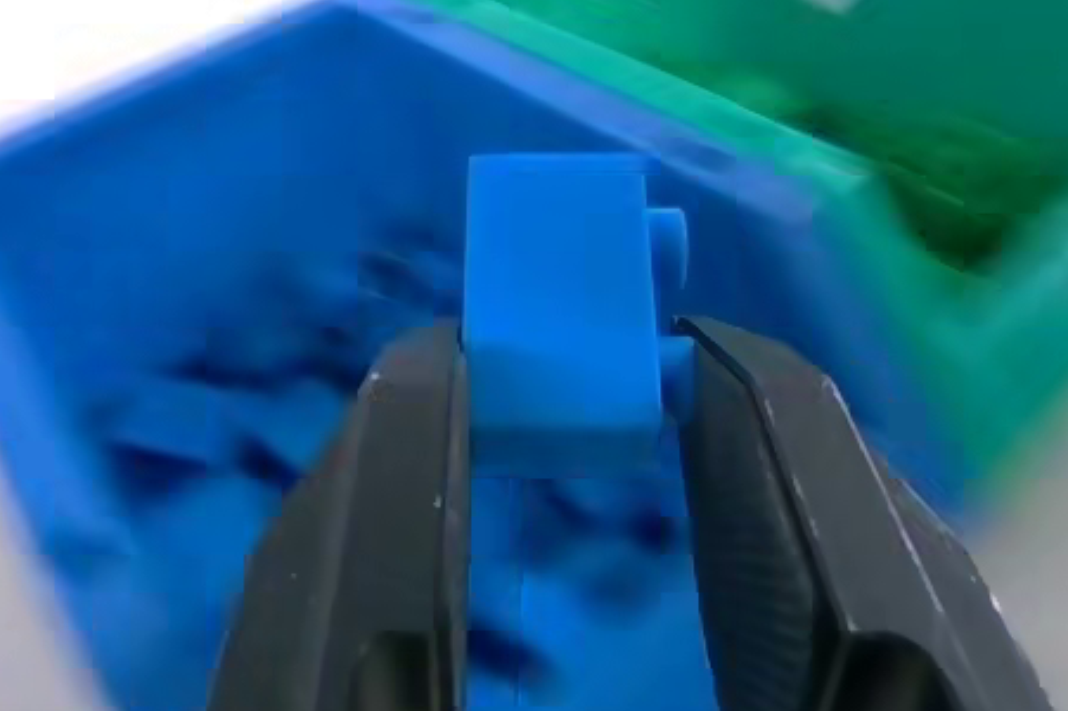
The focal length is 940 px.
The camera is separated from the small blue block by four inches.
